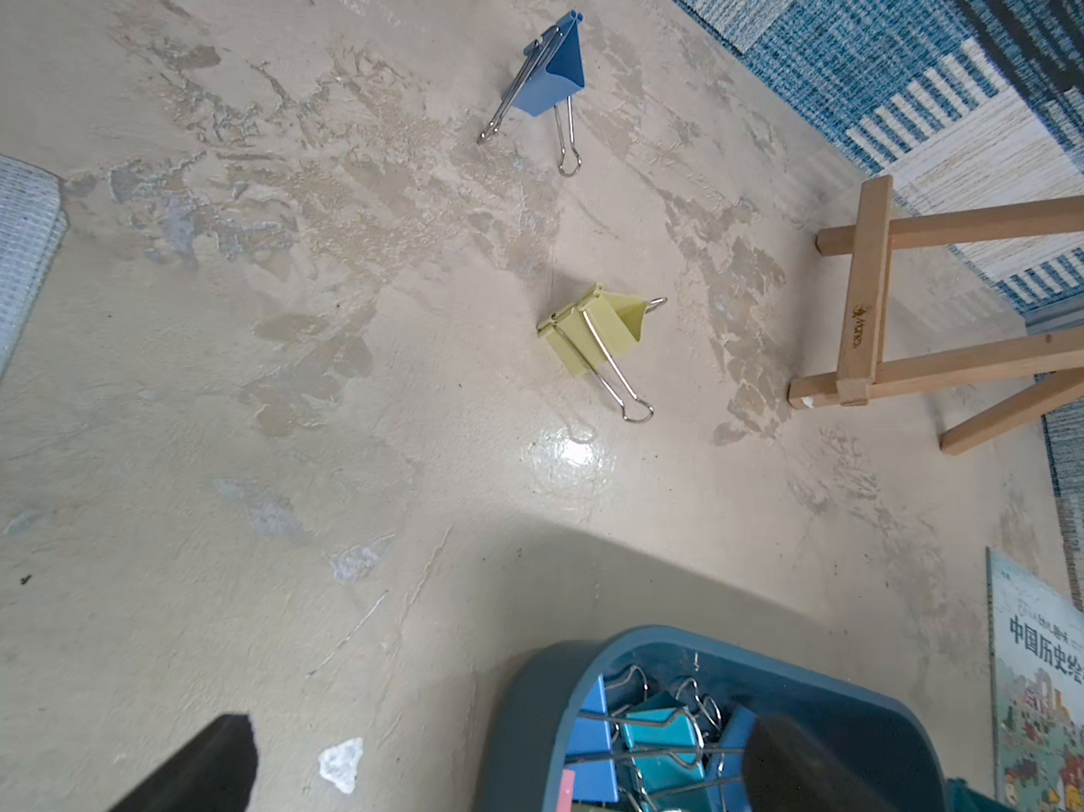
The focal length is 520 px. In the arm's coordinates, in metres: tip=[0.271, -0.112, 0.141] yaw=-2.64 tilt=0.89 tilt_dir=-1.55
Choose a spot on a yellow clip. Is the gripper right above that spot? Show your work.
Yellow clip: at (594, 339)
Going straight down, the gripper lands at: (348, 672)
Error right in the picture ≈ 0.105 m
Error up in the picture ≈ 0.146 m
Picture right, in the arm's axes = (cos(yaw), sin(yaw)) = (cos(-2.64), sin(-2.64)) = (-0.877, -0.481)
Picture up, in the arm's axes = (-sin(yaw), cos(yaw)) = (0.481, -0.877)
Move = error right · picture right + error up · picture up = 0.105 · (-0.877, -0.481) + 0.146 · (0.481, -0.877) = (-0.022, -0.179) m
New position = tip + move = (0.271, -0.112) + (-0.022, -0.179) = (0.249, -0.291) m
Distance to move = √((-0.022)² + (-0.179)²) = 0.180 m
Lined up (within 0.02 m)? 0.180 ≥ 0.02, so no
